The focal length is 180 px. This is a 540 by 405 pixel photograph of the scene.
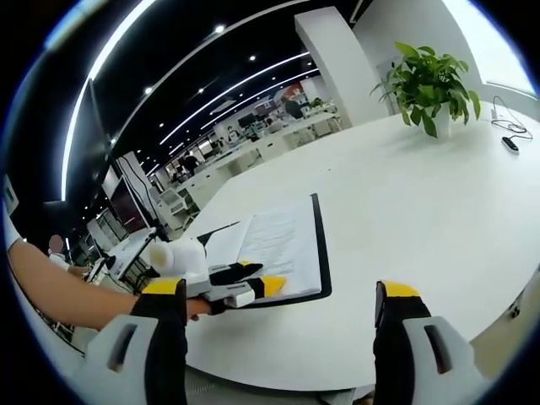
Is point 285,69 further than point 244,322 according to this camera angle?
Yes

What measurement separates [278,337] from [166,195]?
11.506 feet

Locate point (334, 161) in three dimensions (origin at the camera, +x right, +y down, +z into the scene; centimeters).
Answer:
(21.9, -17.1, 64.2)

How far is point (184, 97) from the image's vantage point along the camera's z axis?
3461mm

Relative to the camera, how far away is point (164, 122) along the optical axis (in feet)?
12.778

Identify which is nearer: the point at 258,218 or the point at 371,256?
the point at 371,256

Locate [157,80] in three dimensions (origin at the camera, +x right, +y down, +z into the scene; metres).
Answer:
(-2.025, -2.127, 1.918)

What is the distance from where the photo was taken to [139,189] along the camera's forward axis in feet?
11.308

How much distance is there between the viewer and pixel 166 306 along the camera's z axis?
93 mm

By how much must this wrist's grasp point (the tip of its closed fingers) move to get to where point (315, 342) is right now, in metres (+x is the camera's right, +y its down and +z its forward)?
(0.044, 0.112, 0.048)

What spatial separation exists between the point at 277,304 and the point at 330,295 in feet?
0.282

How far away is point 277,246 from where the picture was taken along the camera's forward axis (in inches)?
14.37

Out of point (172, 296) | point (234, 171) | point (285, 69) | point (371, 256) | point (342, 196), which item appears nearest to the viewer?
point (172, 296)

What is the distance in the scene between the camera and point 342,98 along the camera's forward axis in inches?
87.20

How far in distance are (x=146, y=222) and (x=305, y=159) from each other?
74.5 centimetres

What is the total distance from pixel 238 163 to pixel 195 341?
11.612 feet

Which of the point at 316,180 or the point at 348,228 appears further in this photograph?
the point at 316,180

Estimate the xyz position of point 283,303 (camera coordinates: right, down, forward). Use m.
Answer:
(0.011, 0.153, 0.251)

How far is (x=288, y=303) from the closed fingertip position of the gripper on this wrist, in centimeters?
15.1

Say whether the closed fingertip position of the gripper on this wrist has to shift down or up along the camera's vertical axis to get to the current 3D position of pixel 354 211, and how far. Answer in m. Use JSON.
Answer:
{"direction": "up", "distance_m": 0.051}

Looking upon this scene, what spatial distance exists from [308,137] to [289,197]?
4.466 m

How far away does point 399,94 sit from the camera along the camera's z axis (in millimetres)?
448

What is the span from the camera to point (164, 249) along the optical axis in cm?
17.3

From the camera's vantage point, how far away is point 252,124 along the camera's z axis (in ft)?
17.688

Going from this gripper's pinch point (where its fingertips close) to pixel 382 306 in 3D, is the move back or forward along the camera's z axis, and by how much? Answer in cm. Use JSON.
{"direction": "back", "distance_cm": 2.6}

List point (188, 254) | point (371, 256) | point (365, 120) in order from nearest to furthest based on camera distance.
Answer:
point (188, 254), point (371, 256), point (365, 120)

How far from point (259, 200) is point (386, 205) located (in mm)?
446
